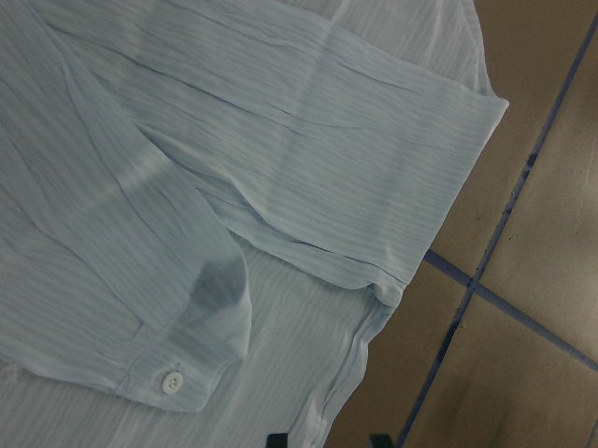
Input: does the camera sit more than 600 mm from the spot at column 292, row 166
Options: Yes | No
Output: No
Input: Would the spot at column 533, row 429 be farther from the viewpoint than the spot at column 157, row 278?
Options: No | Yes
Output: Yes
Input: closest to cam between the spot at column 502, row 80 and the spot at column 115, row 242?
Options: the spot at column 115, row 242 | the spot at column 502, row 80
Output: the spot at column 115, row 242
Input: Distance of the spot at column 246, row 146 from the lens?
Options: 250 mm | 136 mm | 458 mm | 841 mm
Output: 250 mm
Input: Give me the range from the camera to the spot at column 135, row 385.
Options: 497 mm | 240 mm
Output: 240 mm
